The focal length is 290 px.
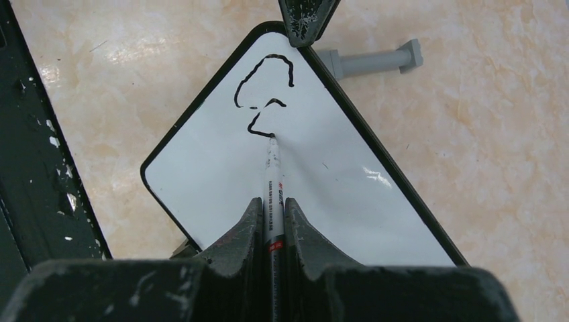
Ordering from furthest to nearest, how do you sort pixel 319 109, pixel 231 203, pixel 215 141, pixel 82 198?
pixel 82 198
pixel 231 203
pixel 215 141
pixel 319 109

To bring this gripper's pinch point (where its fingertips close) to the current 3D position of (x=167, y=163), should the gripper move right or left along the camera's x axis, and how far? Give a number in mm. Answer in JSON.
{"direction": "left", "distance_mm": 97}

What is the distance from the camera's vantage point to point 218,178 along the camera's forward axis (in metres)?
0.227

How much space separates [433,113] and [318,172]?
0.894ft

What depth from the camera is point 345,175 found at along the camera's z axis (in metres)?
0.175

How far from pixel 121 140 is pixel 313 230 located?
0.270 metres

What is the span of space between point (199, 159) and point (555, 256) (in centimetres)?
52.3

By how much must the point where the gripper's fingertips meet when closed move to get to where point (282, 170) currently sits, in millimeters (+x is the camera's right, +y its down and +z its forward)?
(3, -15, 46)

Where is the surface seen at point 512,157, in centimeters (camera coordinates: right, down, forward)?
(32.5, -0.8, 40.9)

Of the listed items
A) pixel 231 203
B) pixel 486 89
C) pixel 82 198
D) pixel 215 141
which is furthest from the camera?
pixel 486 89

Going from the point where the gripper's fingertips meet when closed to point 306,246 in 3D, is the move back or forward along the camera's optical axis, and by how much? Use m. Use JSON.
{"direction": "back", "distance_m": 0.068}

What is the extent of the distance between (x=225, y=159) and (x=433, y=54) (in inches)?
12.84

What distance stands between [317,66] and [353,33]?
0.239 metres

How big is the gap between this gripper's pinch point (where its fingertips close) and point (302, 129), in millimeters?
50

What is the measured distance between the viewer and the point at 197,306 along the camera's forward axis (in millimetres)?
30

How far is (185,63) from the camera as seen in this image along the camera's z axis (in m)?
0.310

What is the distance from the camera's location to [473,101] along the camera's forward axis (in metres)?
0.396

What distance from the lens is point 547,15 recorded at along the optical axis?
43.1 centimetres

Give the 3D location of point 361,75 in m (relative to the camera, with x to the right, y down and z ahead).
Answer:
(0.095, -0.108, 0.358)

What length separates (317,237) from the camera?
0.089 meters

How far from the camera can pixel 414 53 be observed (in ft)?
1.114

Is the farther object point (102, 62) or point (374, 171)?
point (102, 62)

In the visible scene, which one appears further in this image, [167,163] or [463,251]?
[463,251]

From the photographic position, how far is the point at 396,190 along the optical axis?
0.165 m

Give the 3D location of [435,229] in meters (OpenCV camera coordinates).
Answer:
(0.087, 0.038, 0.167)

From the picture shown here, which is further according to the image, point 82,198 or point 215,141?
point 82,198

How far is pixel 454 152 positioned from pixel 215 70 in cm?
32.4
